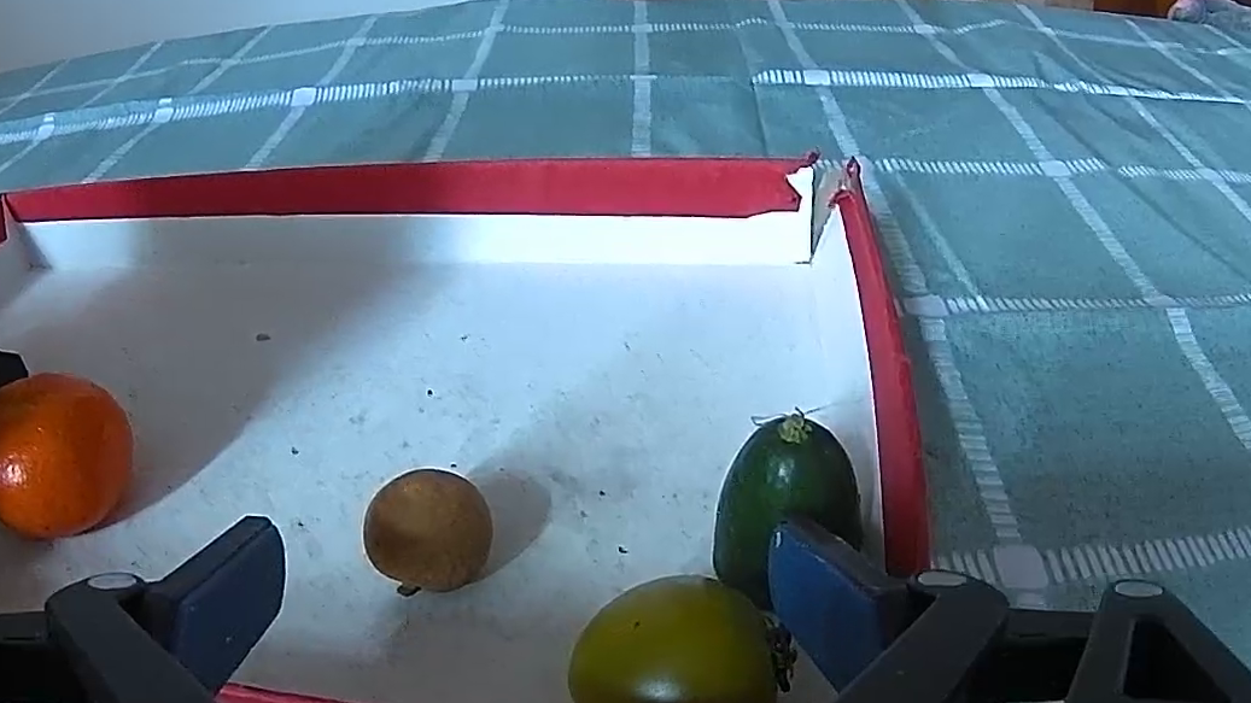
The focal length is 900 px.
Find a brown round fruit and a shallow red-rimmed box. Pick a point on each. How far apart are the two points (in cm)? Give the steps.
Brown round fruit: pixel (425, 529), depth ~ 17.9 cm
Shallow red-rimmed box: pixel (415, 185), depth ~ 29.6 cm
Difference across the image ~ 8.8 cm
Depth difference = 29.6 - 17.9 = 11.7 cm
Distance = sqrt(difference across the image**2 + depth difference**2) = sqrt(8.8**2 + 11.7**2) = 14.6 cm
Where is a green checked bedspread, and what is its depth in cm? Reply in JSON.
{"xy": [1141, 382], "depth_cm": 22.0}
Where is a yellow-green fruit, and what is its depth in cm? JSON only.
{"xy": [671, 651], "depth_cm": 13.8}
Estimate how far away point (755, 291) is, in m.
0.272
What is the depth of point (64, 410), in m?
0.201
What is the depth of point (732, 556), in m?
0.168
